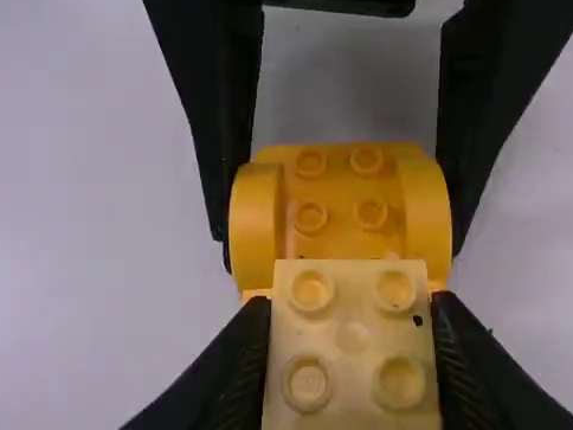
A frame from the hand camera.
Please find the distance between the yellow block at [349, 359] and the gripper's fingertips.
Around 0.3 inches to the yellow block at [349, 359].
